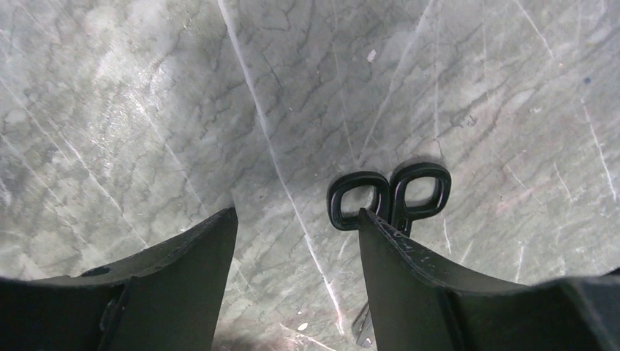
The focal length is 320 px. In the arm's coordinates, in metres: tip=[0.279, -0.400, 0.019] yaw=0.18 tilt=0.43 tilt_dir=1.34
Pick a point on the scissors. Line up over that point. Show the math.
Scissors: pixel (388, 206)
Spot straight below the gripper: (294, 206)
Offset right in the picture ≈ 0.047 m
Offset up in the picture ≈ -0.002 m
Picture right, in the arm's axes = (cos(yaw), sin(yaw)) = (cos(0.18), sin(0.18)) = (0.984, 0.179)
Picture up, in the arm's axes = (-sin(yaw), cos(yaw)) = (-0.179, 0.984)
Move = offset right · picture right + offset up · picture up = 0.047 · (0.984, 0.179) + (-0.002) · (-0.179, 0.984) = (0.047, 0.006) m
Goal = tip + move = (0.279, -0.400) + (0.047, 0.006) = (0.326, -0.394) m
Distance to move = √(0.047² + 0.006²) = 0.047 m
Lined up already (within 0.02 m)? 0.047 ≥ 0.02, so no
